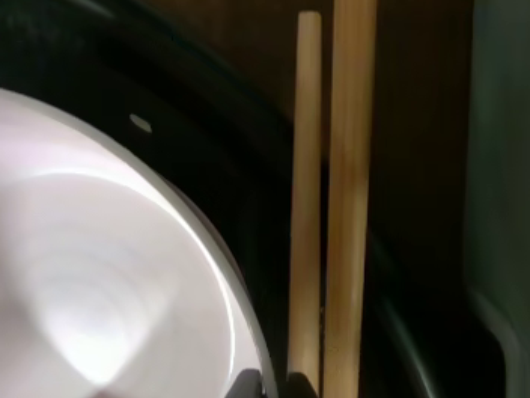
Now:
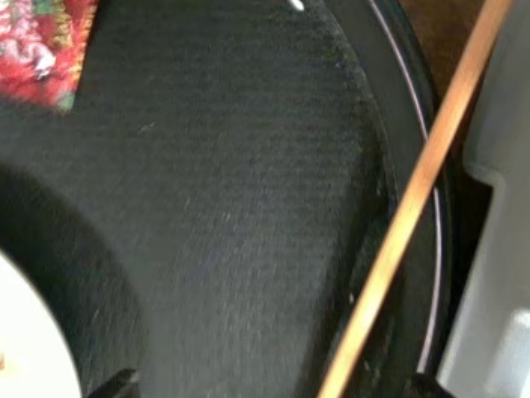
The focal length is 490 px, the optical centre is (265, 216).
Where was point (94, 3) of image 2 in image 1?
out of view
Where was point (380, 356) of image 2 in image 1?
out of view
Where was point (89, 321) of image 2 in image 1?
out of view
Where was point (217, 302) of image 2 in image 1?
out of view
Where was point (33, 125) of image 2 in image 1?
out of view
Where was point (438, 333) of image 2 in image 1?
out of view
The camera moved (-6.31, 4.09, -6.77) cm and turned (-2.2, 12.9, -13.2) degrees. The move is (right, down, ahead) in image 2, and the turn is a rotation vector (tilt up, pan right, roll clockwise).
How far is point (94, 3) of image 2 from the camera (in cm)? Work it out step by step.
Same point in image 1: out of view, so can't triangulate
Depth by eye: about 17.1 cm
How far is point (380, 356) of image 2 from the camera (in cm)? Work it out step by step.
Same point in image 1: out of view, so can't triangulate
Depth by eye: about 20.9 cm
